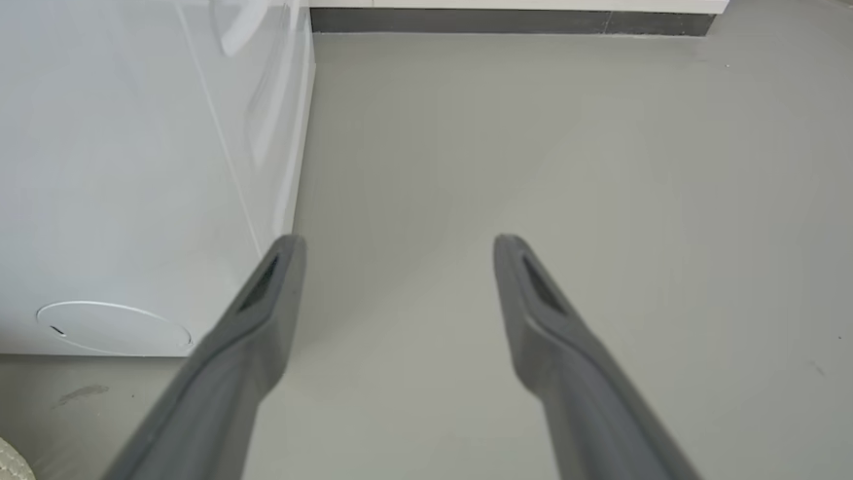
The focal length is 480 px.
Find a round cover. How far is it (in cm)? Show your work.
Pixel: (112, 326)
Endpoints: (39, 323), (190, 334)
Span in pixels = √((190 - 39)² + (334 - 323)²) = 151 px
True span ≈ 11.9 cm
Depth = focal length · true span / span in pixels = 480 · 11.9 / 151 = 37.8 cm
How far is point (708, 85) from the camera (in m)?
0.75
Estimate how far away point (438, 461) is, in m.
0.42
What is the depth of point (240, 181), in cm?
34.5
